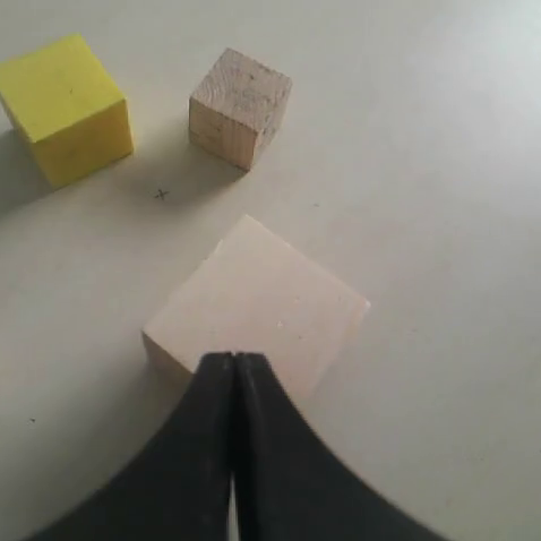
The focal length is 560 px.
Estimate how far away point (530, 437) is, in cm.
33.2
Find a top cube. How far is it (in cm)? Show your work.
Pixel: (66, 104)
Edges: (21, 130), (115, 83)
Size in the image = sqrt((115 - 21)**2 + (130 - 83)**2) = 105 px
Real size ~ 6.0 cm
Depth = focal length * real size / size in the image = 560 * 6.0 / 105 = 32.0 cm
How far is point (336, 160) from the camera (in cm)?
39.5
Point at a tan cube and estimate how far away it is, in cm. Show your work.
Pixel: (239, 101)
Edges: (213, 153), (260, 64)
Size in the image = sqrt((260 - 213)**2 + (153 - 64)**2) = 101 px
Real size ~ 6.5 cm
Depth = focal length * real size / size in the image = 560 * 6.5 / 101 = 36.0 cm
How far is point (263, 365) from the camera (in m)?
0.107
